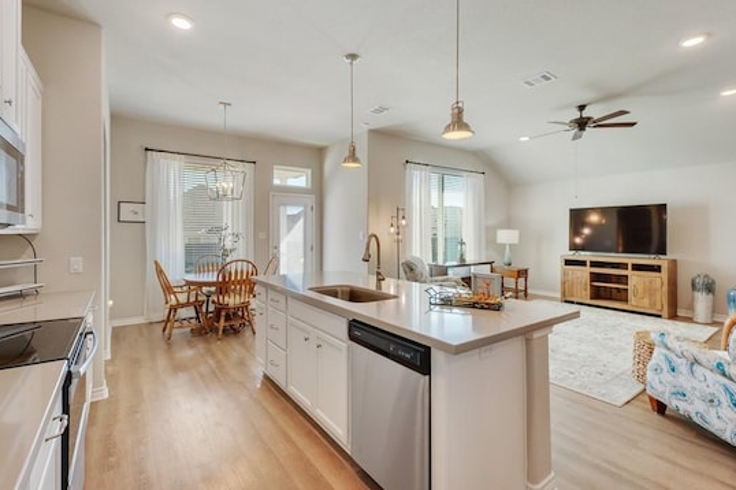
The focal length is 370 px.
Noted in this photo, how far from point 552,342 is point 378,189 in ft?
10.6

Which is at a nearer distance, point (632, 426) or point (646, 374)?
point (632, 426)

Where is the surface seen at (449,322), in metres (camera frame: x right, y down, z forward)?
(0.38, 0.36, 1.77)

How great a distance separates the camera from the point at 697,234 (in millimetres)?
5864

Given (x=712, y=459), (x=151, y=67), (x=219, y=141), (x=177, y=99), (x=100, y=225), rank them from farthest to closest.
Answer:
(x=219, y=141) → (x=177, y=99) → (x=151, y=67) → (x=100, y=225) → (x=712, y=459)

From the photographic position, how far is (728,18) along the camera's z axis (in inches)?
108

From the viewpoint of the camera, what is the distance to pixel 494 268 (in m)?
7.48

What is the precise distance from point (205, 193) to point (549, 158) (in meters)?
6.05

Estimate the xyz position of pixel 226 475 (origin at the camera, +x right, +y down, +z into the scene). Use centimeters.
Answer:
(-79, 127, 205)

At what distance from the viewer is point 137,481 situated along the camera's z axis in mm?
1984

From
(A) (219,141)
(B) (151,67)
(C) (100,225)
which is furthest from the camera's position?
(A) (219,141)

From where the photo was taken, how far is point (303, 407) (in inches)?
103

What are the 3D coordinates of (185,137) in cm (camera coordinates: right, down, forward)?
(-276, -162, 539)

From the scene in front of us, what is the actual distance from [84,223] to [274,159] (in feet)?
12.4

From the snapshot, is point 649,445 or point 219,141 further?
point 219,141

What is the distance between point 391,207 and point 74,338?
493cm

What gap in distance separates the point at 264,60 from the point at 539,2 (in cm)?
229

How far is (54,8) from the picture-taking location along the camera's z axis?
2498mm

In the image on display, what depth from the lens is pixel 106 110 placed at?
3.45 meters

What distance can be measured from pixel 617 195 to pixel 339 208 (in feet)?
16.3

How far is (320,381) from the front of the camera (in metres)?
2.38

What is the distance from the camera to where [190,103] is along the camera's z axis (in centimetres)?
438

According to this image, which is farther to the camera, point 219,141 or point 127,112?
point 219,141
